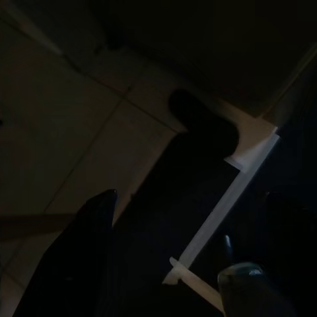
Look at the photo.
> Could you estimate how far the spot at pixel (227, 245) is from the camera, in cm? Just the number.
62.4
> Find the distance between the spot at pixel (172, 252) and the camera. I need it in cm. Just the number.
64.5
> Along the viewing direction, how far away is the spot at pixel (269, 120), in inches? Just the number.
25.0
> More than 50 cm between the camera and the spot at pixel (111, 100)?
Yes.
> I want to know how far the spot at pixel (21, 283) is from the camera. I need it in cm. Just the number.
70.3
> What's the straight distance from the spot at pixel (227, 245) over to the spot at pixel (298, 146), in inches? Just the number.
11.4
